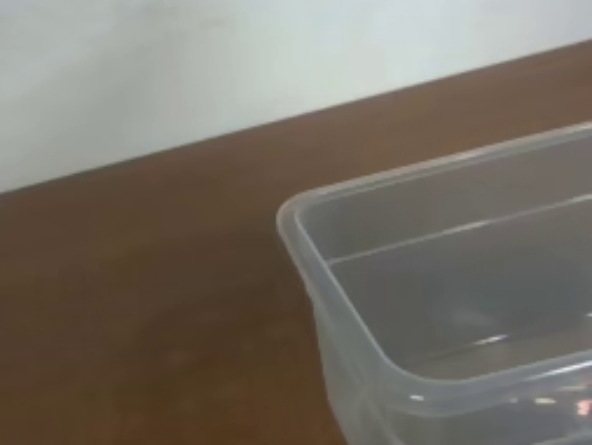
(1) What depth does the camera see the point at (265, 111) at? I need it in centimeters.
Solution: Roughly 64.8cm
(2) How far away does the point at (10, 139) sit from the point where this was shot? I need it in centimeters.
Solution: Roughly 58.3cm
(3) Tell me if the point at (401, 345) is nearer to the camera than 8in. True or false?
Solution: False
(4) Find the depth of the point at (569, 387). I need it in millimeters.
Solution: Roughly 224mm
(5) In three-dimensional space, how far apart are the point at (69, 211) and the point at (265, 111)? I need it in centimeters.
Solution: Roughly 19.2cm
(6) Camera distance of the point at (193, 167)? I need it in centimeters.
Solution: Roughly 59.1cm
